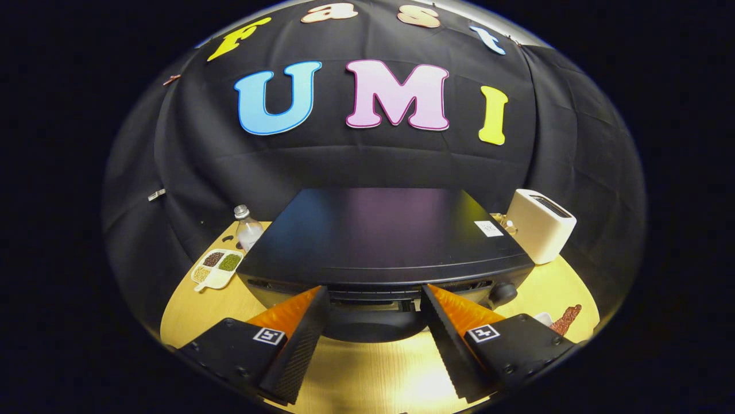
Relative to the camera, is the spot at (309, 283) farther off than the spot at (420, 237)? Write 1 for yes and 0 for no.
0
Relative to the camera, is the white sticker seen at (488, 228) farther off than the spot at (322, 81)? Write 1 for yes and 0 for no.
0
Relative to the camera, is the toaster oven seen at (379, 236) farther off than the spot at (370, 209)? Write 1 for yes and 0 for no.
0
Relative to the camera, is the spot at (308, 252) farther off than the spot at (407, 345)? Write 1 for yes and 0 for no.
0
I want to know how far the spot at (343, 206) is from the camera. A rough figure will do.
The spot at (343, 206) sits 0.25m from the camera.
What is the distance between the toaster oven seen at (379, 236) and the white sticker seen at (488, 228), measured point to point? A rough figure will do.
The 3D distance between the toaster oven seen at (379, 236) and the white sticker seen at (488, 228) comes to 0.14m.
